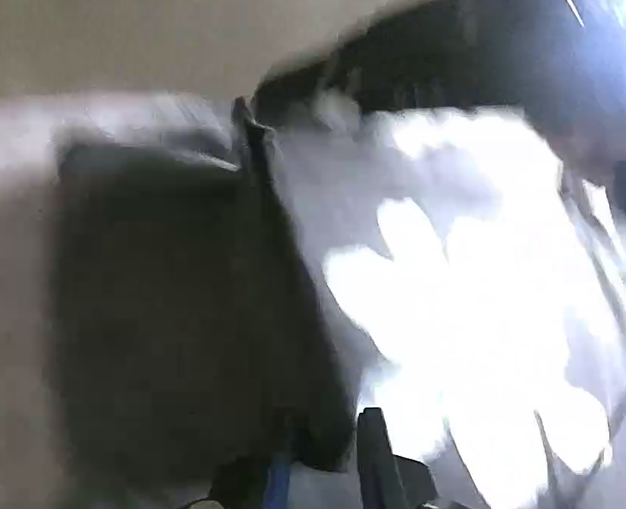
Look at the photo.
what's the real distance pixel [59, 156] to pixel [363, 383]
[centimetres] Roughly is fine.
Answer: Approximately 20 centimetres.
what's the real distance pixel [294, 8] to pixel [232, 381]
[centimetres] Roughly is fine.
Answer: Approximately 22 centimetres.
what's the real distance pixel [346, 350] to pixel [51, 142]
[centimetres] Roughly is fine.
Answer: Approximately 20 centimetres.
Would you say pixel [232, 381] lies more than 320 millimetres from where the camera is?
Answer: Nope.
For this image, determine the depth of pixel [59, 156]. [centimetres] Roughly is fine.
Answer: About 23 centimetres from the camera.
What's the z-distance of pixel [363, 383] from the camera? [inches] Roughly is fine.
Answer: Looks like 8 inches.
